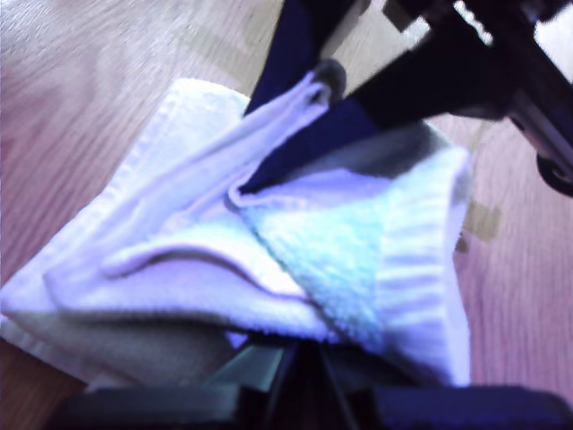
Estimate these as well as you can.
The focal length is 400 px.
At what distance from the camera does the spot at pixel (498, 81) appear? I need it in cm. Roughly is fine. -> Roughly 10 cm.
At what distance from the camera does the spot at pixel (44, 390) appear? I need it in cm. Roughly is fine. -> Roughly 12 cm.
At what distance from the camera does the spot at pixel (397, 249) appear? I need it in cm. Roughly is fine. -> Roughly 9 cm.
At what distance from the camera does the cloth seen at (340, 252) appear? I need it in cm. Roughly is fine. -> Roughly 10 cm.
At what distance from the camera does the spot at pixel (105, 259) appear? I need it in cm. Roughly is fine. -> Roughly 11 cm.
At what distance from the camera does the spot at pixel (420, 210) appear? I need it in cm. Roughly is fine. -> Roughly 9 cm.
